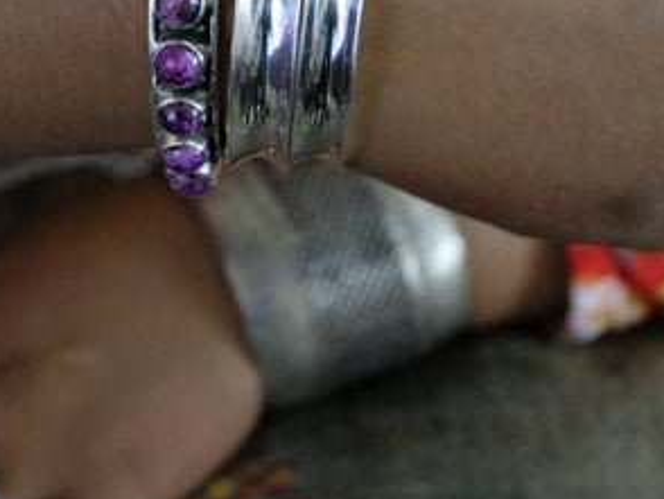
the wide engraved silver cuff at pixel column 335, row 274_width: 4.5 centimeters
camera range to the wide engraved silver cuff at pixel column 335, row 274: 38.6 centimeters
